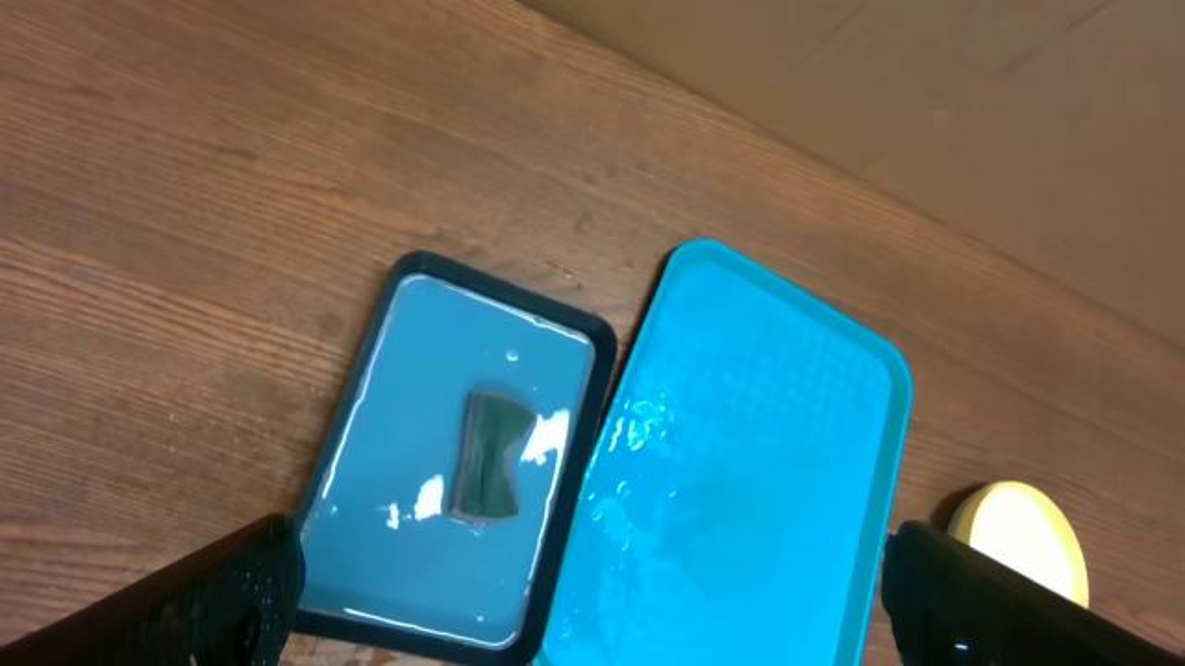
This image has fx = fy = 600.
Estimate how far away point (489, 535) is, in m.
0.458
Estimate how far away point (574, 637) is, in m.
0.469
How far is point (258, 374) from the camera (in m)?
0.432
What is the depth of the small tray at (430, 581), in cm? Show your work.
Real size ≈ 19.4 cm
Opposite edges: (329, 433), (576, 498)
Apparent size = √((576 − 329)² + (498 − 433)²) = 255 px
Depth = focal length × real size ÷ apparent size = 600 × 19.4 ÷ 255 = 45.6 cm
